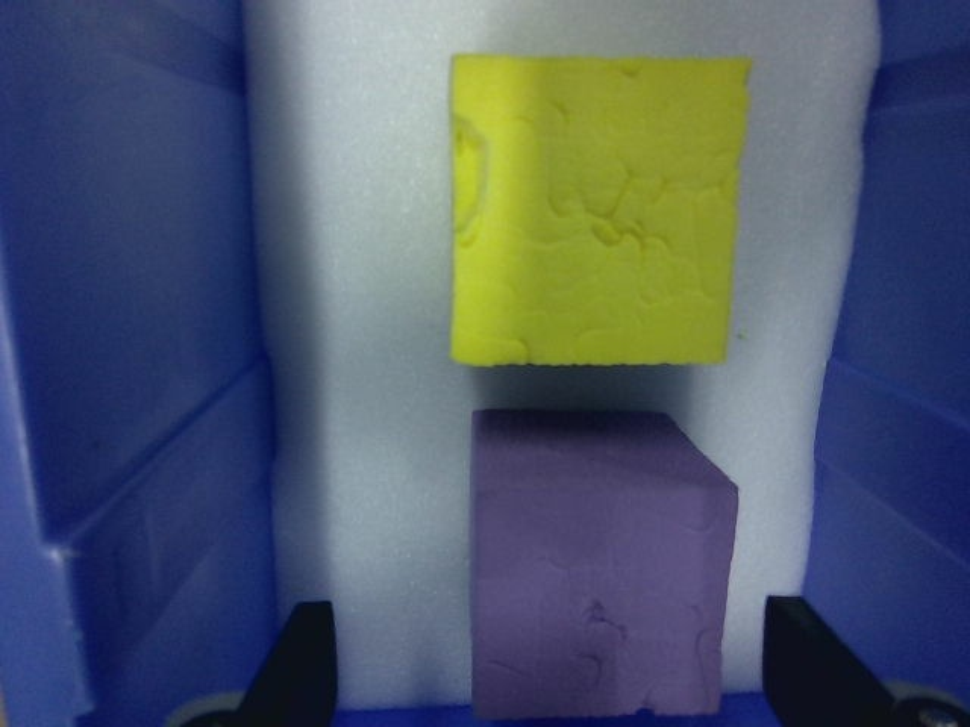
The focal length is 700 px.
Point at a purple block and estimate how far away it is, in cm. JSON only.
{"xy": [603, 529], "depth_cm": 16.0}
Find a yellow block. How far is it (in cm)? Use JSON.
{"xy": [597, 162], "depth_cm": 13.9}
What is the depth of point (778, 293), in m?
0.209
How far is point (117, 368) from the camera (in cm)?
12.8
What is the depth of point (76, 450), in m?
0.115
